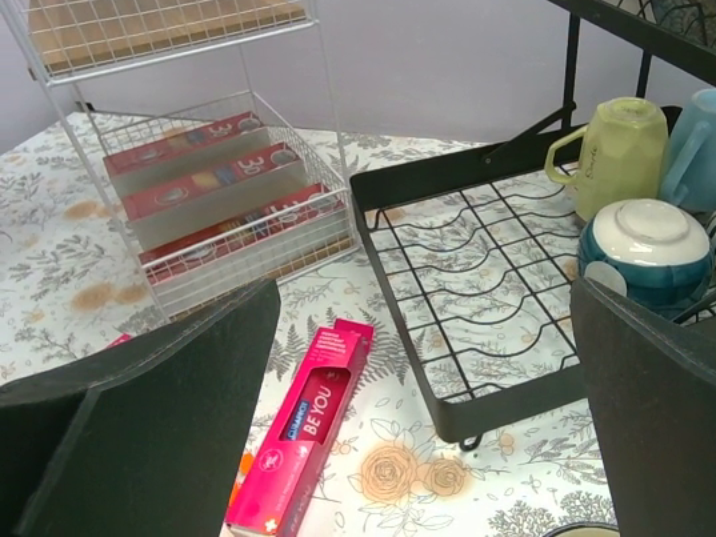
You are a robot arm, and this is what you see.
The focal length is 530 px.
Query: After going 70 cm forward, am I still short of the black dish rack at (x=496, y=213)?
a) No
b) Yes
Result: a
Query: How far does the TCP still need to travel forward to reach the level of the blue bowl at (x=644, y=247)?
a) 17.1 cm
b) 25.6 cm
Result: a
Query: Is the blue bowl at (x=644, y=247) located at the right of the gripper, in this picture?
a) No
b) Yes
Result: b
